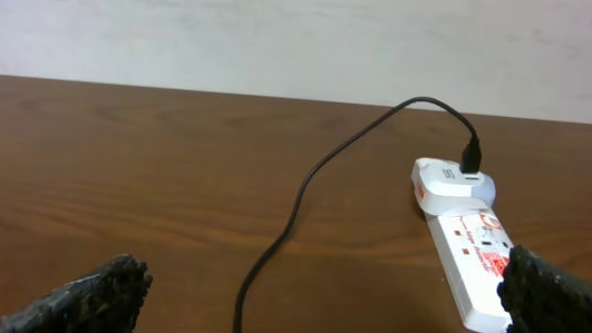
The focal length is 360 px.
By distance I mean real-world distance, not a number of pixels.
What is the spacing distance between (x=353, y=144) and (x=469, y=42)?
0.842 feet

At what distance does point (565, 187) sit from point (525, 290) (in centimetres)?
44.2

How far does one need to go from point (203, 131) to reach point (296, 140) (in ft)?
0.42

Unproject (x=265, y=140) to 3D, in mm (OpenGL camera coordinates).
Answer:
(-40, 35, -490)

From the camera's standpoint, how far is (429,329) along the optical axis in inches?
10.35

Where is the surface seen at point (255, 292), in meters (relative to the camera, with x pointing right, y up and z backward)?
(-0.031, -0.098, -0.287)

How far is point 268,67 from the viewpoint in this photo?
0.59m

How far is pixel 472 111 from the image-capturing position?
0.60 m

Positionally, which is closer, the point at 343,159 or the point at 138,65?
the point at 343,159

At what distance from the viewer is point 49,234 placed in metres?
0.33

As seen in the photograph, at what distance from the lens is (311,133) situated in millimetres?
514

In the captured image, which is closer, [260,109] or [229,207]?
[229,207]

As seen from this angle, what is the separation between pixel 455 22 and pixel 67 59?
62.7cm

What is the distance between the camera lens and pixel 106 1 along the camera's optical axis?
1.822ft

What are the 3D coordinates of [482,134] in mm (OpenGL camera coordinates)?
(287, 50, -540)

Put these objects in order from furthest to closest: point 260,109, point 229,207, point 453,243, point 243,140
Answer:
point 260,109
point 243,140
point 229,207
point 453,243

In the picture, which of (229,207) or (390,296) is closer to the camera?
(390,296)

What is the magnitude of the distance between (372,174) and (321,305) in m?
0.20

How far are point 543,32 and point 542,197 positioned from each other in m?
0.28

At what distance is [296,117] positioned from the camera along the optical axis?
554mm

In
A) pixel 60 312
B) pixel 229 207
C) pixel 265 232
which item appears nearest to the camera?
pixel 60 312

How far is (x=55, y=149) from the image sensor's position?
45.1 cm

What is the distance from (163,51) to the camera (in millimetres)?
590
